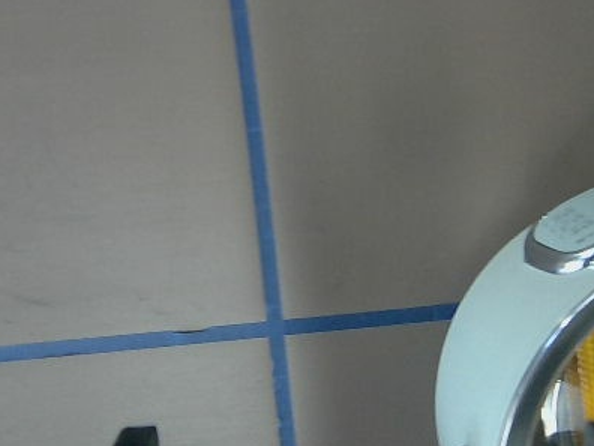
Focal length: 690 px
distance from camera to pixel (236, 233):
41.8 cm
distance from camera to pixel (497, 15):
39.5 cm
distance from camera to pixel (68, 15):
40.0 cm
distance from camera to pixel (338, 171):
41.1 cm
